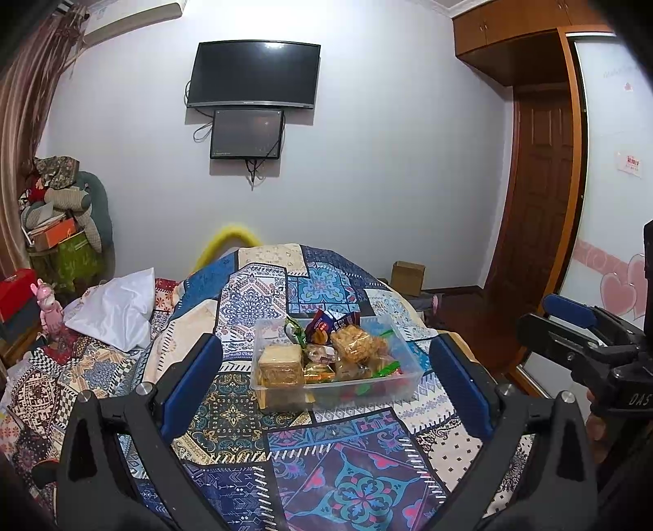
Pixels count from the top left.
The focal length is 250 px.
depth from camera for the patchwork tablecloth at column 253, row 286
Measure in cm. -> 61.9 cm
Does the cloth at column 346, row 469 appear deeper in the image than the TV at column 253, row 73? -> nope
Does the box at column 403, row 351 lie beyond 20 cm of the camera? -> yep
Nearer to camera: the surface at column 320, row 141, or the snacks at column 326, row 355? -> the snacks at column 326, row 355
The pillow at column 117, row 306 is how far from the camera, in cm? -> 66.6 cm
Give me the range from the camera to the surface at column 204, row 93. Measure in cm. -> 100.7 cm
